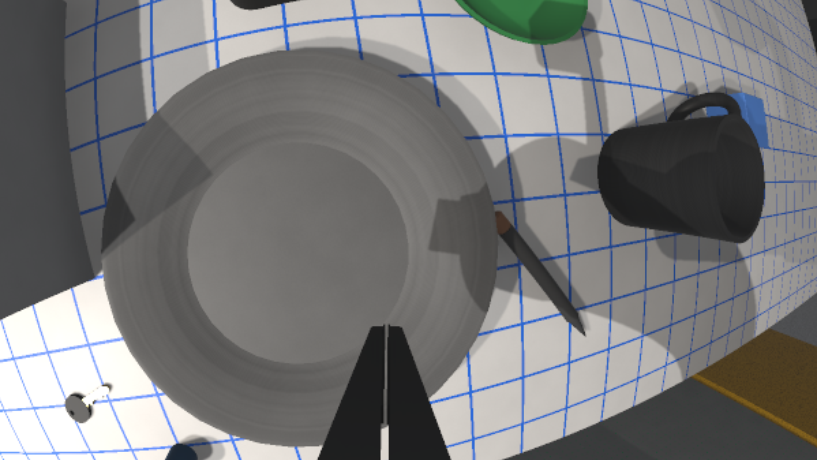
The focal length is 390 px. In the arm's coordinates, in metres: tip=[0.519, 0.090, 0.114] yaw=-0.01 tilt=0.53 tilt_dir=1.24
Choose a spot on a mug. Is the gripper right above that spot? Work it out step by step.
Mug: pixel (681, 174)
Where the gripper would land: (353, 275)
Gap right in the image: about 0.161 m
Gap up in the image: about 0.066 m
Image right, in the arm's axes = (cos(yaw), sin(yaw)) = (cos(-0.01), sin(-0.01)) = (1.000, -0.010)
Image up, in the arm's axes = (-sin(yaw), cos(yaw)) = (0.010, 1.000)
Move = gap right * image right + gap up * image up = 0.161 * (1.000, -0.010) + 0.066 * (0.010, 1.000) = (0.162, 0.064) m
Goal = tip + move = (0.519, 0.090) + (0.162, 0.064) = (0.681, 0.154) m
Distance to move = sqrt(0.162^2 + 0.064^2) = 0.174 m
Lined up (within 0.02 m)? 0.174 >= 0.02, so no
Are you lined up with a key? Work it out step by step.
Key: pixel (83, 404)
Where the gripper would land: (353, 275)
Gap right in the image: about -0.183 m
Gap up in the image: about -0.082 m
Image right, in the arm's axes = (cos(yaw), sin(yaw)) = (cos(-0.01), sin(-0.01)) = (1.000, -0.010)
Image up, in the arm's axes = (-sin(yaw), cos(yaw)) = (0.010, 1.000)
Move = gap right * image right + gap up * image up = -0.183 * (1.000, -0.010) + (-0.082) * (0.010, 1.000) = (-0.184, -0.080) m
Goal = tip + move = (0.519, 0.090) + (-0.184, -0.080) = (0.335, 0.010) m
Distance to move = sqrt((-0.184)^2 + (-0.080)^2) = 0.201 m
Lined up (within 0.02 m)? 0.201 >= 0.02, so no
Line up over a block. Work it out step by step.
Block: pixel (8, 157)
Where the gripper would land: (353, 275)
Gap right in the image: about -0.169 m
Gap up in the image: about 0.069 m
Image right, in the arm's axes = (cos(yaw), sin(yaw)) = (cos(-0.01), sin(-0.01)) = (1.000, -0.010)
Image up, in the arm's axes = (-sin(yaw), cos(yaw)) = (0.010, 1.000)
Move = gap right * image right + gap up * image up = -0.169 * (1.000, -0.010) + 0.069 * (0.010, 1.000) = (-0.168, 0.071) m
Goal = tip + move = (0.519, 0.090) + (-0.168, 0.071) = (0.351, 0.161) m
Distance to move = sqrt((-0.168)^2 + 0.071^2) = 0.182 m
Lined up before moving (within 0.02 m)? 0.182 >= 0.02, so no
